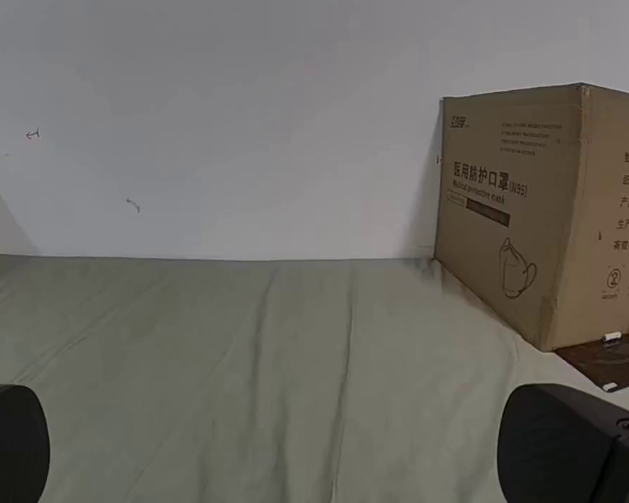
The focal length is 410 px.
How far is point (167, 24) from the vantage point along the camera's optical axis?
96.2 centimetres

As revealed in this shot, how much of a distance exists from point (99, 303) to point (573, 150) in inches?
39.72

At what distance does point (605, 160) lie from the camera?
1.978 ft

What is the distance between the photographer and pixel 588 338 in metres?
0.713

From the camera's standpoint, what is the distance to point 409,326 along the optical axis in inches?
31.85

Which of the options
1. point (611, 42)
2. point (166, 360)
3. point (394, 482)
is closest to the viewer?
point (394, 482)

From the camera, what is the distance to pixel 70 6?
898mm

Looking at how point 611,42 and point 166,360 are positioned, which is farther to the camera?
point 611,42

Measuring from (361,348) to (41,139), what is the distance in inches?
42.49

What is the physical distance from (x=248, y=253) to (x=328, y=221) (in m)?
0.255

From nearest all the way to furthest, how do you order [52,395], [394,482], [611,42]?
[394,482] < [52,395] < [611,42]

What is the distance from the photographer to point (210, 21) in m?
0.975

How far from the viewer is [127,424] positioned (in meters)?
0.483

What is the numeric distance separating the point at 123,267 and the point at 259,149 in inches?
20.31

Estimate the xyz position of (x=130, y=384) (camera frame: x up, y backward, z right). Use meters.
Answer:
(-0.215, -0.570, -0.280)

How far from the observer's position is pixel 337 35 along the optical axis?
102.5 cm

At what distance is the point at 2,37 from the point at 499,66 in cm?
158.1

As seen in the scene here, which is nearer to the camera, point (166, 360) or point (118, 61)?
point (166, 360)

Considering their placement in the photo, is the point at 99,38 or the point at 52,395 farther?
the point at 99,38

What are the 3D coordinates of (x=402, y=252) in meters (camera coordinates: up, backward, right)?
(-0.006, -1.249, 0.275)

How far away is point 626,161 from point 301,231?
863 millimetres

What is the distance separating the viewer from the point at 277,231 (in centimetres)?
118.2

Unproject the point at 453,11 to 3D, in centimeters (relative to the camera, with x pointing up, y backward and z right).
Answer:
(69.6, -102.4, 43.6)
